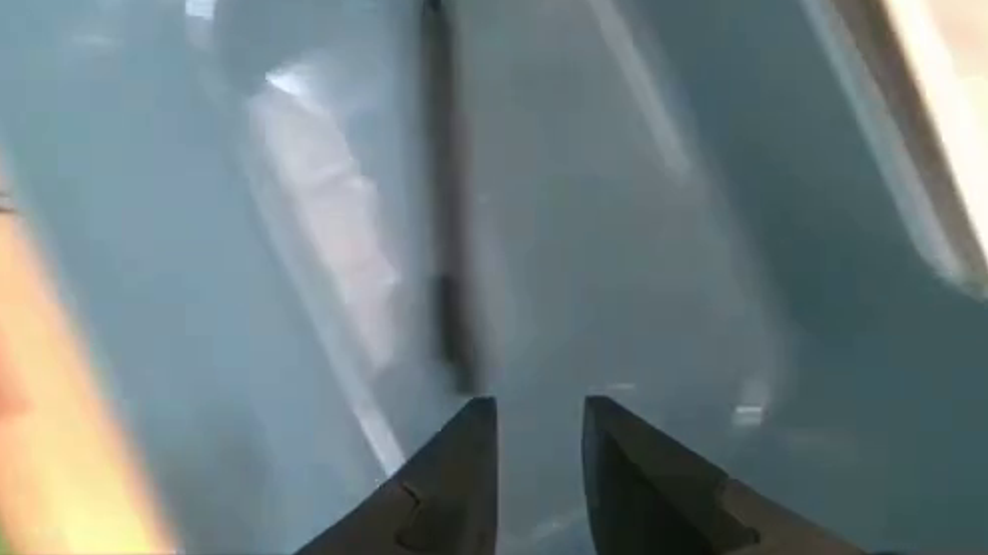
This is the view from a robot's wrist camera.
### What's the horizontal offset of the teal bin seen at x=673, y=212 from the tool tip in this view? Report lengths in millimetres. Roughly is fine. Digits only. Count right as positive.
60

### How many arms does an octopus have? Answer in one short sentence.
An octopus has eight arms.

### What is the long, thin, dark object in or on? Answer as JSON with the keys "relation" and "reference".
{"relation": "in", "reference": "blue-grey bin or tray"}

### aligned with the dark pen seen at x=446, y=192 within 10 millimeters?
No.

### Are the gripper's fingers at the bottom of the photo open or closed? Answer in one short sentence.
The gripper is open, with a gap between its fingers.

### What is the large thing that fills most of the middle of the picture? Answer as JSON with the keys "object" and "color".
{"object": "bin or tray", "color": "blue-grey"}

